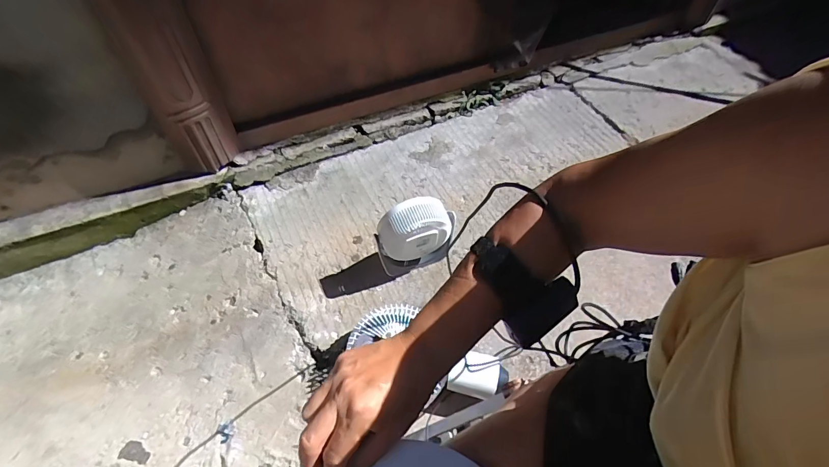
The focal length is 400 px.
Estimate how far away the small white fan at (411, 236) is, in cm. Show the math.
Edge pixels: (376, 234), (454, 234)
Actual size ≈ 18.9 cm
Size in the image = 454 - 376 = 78 px
Depth = focal length × actual size / size in the image = 400 × 18.9 / 78 = 96.9 cm
